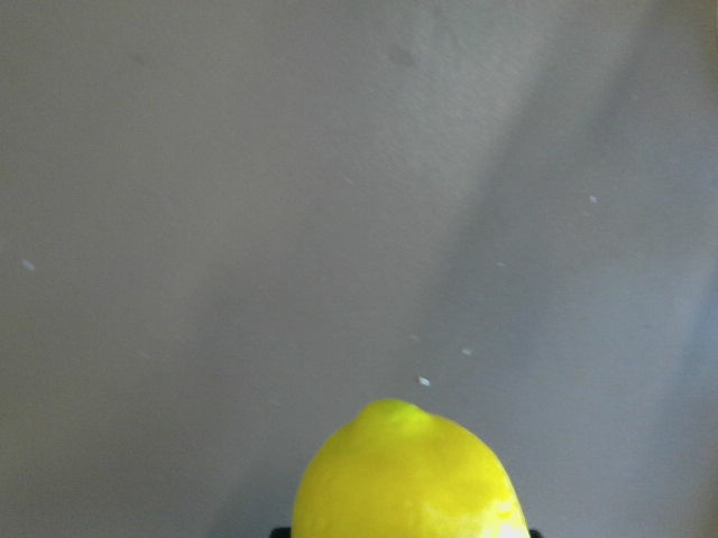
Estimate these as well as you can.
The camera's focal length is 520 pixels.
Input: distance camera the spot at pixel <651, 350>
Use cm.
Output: 24.5 cm
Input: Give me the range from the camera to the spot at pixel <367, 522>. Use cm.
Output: 12.1 cm
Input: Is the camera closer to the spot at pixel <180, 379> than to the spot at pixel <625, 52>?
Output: yes
